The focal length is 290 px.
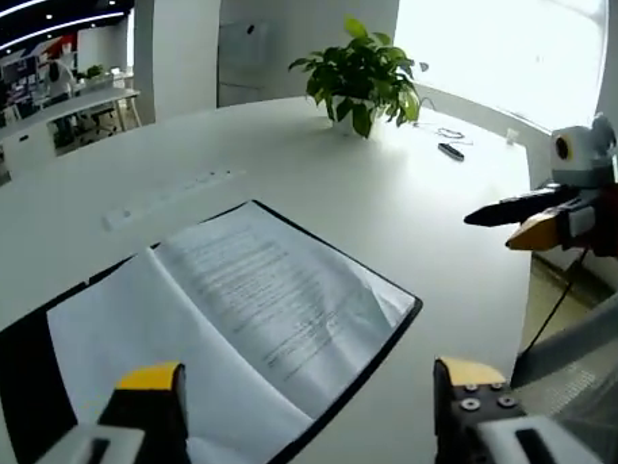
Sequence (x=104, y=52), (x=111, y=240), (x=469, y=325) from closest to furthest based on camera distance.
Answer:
(x=469, y=325), (x=111, y=240), (x=104, y=52)

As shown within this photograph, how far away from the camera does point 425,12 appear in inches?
67.32

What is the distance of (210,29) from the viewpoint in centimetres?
221.3

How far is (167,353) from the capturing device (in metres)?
0.236

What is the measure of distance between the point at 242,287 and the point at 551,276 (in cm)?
232.1

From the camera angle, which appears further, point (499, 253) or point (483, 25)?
point (483, 25)

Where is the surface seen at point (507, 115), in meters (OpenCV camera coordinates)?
(1.542, -0.909, 1.681)

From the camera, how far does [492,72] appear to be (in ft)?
5.392

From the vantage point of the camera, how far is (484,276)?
373 mm

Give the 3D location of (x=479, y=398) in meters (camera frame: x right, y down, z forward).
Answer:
(0.053, 0.052, 0.066)

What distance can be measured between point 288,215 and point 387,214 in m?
0.173

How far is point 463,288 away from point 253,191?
1.275ft

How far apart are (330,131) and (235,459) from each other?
0.878m

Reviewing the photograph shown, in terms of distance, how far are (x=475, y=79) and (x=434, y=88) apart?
369 mm

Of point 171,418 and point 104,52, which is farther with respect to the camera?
point 104,52

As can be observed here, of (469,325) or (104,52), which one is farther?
(104,52)

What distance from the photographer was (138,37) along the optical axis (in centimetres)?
194.9

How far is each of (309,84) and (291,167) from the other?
15.63 inches

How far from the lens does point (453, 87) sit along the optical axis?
6.247 ft

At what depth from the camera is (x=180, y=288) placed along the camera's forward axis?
0.299 metres

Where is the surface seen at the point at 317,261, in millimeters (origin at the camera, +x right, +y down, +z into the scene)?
(10, 38, 360)

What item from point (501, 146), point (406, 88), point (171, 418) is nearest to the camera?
point (171, 418)

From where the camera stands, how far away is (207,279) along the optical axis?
0.314 meters
